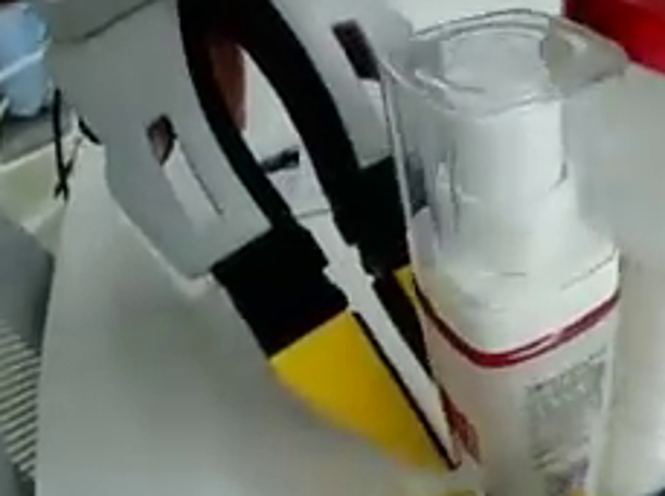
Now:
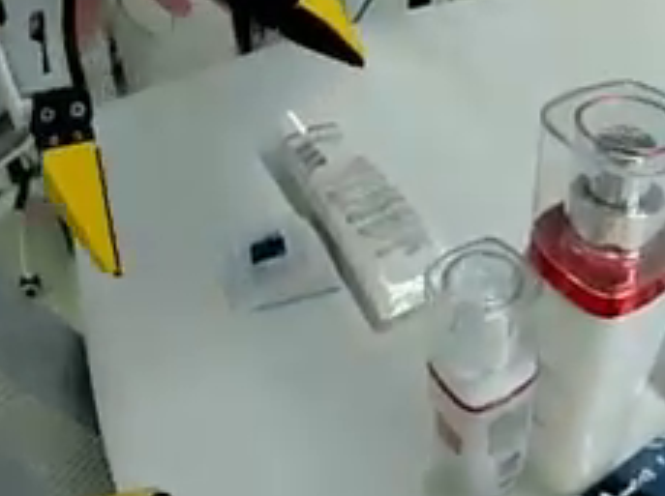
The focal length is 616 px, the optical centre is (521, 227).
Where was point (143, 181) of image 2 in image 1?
hidden
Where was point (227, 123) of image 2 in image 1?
hidden
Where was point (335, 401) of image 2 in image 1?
hidden
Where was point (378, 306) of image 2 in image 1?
hidden
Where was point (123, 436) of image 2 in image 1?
[61, 365]
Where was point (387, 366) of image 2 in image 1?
hidden
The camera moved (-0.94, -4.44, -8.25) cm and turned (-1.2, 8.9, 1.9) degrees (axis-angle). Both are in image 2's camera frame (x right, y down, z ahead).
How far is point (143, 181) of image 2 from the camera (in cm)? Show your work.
Same point in image 1: hidden, so can't triangulate
Depth ≈ 38.4 cm
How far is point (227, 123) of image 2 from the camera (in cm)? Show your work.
Same point in image 1: hidden, so can't triangulate
Depth ≈ 44.3 cm
